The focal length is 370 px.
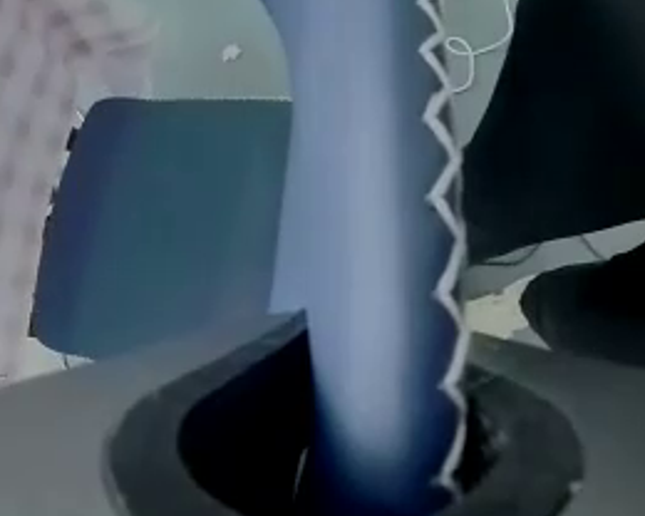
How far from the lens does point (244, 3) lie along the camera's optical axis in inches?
40.05

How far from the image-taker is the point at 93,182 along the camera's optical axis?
521 mm

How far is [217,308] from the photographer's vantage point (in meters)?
0.48

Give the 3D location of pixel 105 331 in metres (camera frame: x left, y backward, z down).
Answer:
(0.289, -0.493, 0.112)

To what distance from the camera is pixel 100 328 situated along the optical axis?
1.621ft

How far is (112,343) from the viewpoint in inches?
19.19

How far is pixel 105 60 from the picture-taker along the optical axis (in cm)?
58.0

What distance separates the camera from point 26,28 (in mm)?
415

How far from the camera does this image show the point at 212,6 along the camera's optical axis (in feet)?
3.39
